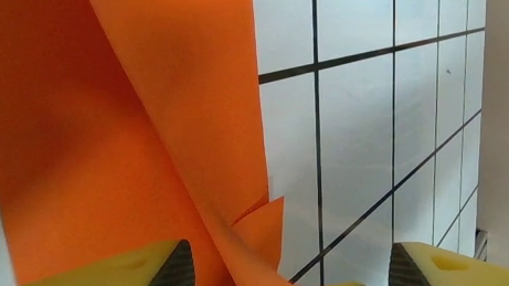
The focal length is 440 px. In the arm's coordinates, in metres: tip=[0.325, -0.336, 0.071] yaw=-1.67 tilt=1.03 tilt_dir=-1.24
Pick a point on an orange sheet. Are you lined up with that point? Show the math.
Orange sheet: at (124, 131)
Going straight down, the gripper lands at: (117, 207)
Offset right in the picture ~ 0.003 m
Offset up in the picture ~ 0.022 m
Picture right, in the arm's axes = (cos(yaw), sin(yaw)) = (cos(-1.67), sin(-1.67)) = (-0.099, -0.995)
Picture up, in the arm's axes = (-sin(yaw), cos(yaw)) = (0.995, -0.099)
Move = offset right * picture right + offset up * picture up = 0.003 * (-0.099, -0.995) + 0.022 * (0.995, -0.099) = (0.022, -0.005) m
New position = tip + move = (0.325, -0.336) + (0.022, -0.005) = (0.347, -0.341) m
Length of the move = sqrt(0.022**2 + (-0.005)**2) = 0.023 m
Lined up (within 0.02 m)? 0.023 >= 0.02, so no
